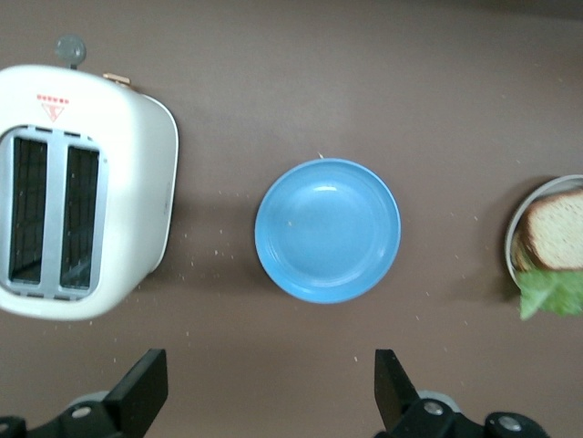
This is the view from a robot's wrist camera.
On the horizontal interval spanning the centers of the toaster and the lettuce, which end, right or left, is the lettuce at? Right.
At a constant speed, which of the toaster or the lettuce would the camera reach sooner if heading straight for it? The toaster.
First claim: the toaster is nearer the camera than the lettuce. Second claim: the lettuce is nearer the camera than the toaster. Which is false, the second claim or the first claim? The second claim.
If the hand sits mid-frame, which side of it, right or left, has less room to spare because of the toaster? Left.
